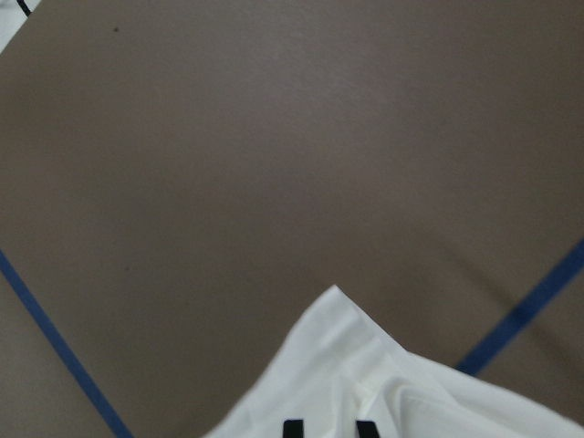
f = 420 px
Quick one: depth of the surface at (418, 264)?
About 9.4 inches.

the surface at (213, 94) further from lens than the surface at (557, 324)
yes

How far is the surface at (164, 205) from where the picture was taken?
Approximately 11.4 inches.

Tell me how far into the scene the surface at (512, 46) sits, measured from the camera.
9.5 inches, roughly.

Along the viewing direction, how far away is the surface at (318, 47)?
Roughly 10.7 inches.

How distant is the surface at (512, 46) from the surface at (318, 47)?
About 4.5 inches apart.

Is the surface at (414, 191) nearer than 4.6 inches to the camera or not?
no

